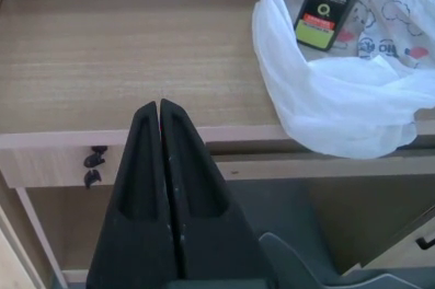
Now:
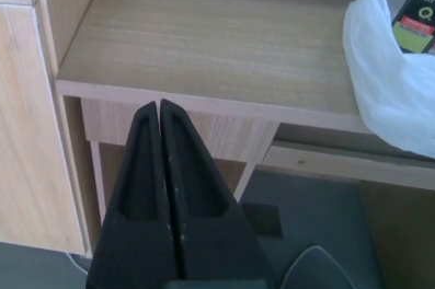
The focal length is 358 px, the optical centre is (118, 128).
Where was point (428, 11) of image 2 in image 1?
[326, 8]
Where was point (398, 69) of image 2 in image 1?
[305, 78]
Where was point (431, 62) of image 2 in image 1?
[333, 67]
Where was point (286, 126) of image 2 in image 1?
[213, 144]
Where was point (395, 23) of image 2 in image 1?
[298, 23]
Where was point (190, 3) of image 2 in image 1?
[97, 23]
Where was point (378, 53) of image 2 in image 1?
[285, 62]
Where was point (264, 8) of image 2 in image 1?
[174, 18]
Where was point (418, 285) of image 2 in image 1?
[359, 254]
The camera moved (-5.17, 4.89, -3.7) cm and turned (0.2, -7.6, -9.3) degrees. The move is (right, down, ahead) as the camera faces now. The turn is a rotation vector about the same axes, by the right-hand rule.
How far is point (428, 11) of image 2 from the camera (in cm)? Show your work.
Match in image 1: (326, 8)
Lens distortion: too large to triangulate
Depth by eye ≈ 47.6 cm
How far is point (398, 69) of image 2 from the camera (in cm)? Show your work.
Match in image 1: (305, 78)
Lens distortion: too large to triangulate
Depth by eye ≈ 38.1 cm
